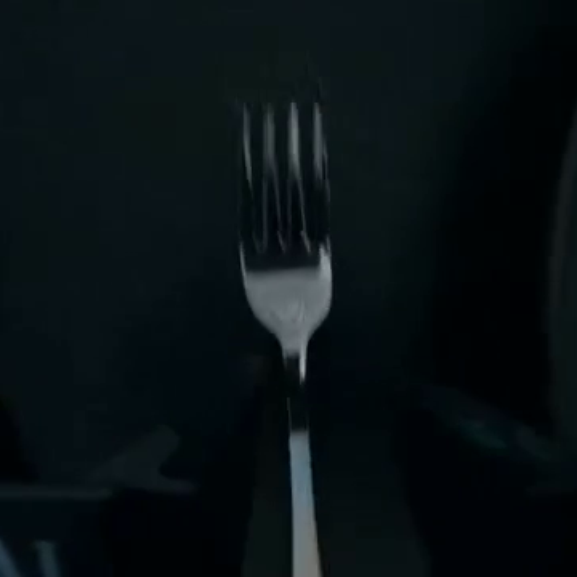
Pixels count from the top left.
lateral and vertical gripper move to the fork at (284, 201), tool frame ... left: 0.01 m / up: 0.03 m
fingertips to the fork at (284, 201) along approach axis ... 0.03 m
